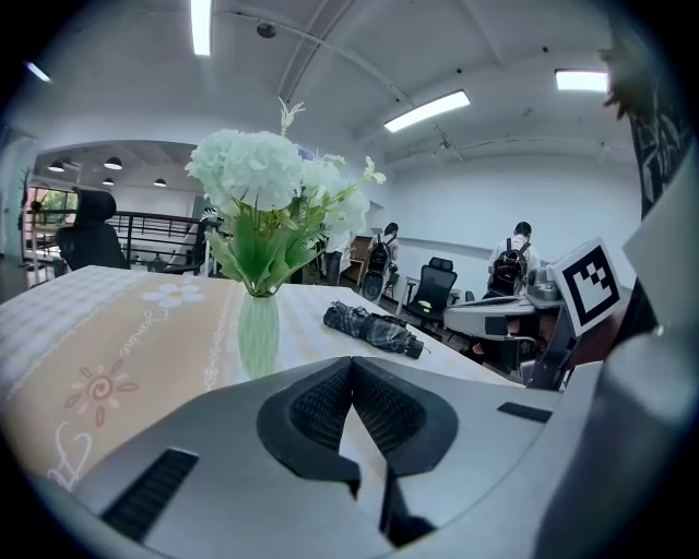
Depth estimate for the spot at pixel 453,143, please. Report lengths in metres. Format: JSON

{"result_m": 2.16}

Depth estimate for the spot at pixel 447,242, please. Report lengths in metres. Format: JSON

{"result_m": 2.81}

Depth estimate for the spot at pixel 301,140, please. Report lengths in metres. Format: JSON

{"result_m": 2.44}

Depth estimate for the spot at pixel 441,232, please. Report lengths in metres. Format: JSON

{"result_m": 2.90}

Depth estimate for the spot at pixel 477,233, please. Report lengths in metres. Format: JSON

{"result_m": 2.37}

Depth estimate for the spot at pixel 326,381, please. Report lengths in metres. Format: JSON

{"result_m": 0.08}

